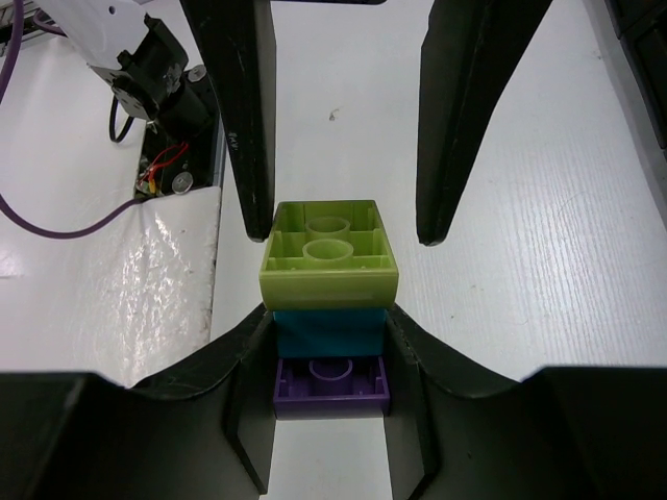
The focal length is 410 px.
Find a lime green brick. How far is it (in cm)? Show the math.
Position in the image: (327, 254)
Opposite edges: (264, 256), (392, 253)
Apparent size = sqrt((392 - 264)^2 + (256 - 253)^2) = 128 px
Physical size ≈ 3.1 cm
Depth = focal length * physical size / apparent size = 410 * 3.1 / 128 = 9.9 cm
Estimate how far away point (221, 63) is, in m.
0.09
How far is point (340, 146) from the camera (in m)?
0.46
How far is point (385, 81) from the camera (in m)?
0.47
